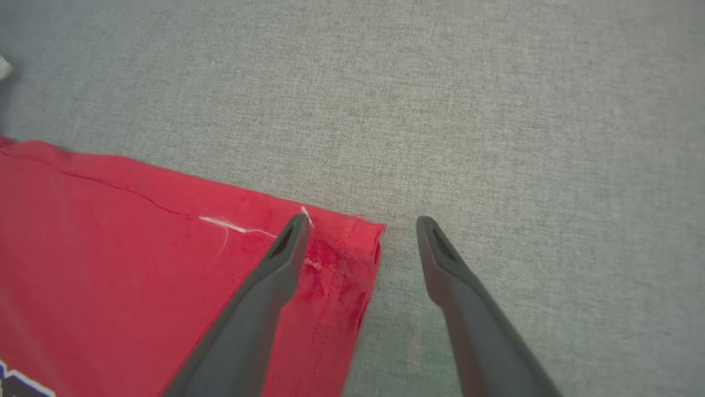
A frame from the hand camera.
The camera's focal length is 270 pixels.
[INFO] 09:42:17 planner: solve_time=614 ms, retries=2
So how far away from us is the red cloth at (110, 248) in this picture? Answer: 136 millimetres
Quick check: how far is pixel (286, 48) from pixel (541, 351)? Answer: 196 millimetres
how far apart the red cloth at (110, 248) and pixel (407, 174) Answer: 157 millimetres
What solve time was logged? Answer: 614 ms
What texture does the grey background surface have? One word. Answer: Woven
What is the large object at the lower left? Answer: A red cloth
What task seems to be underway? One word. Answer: Folding
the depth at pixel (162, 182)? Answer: 142 millimetres
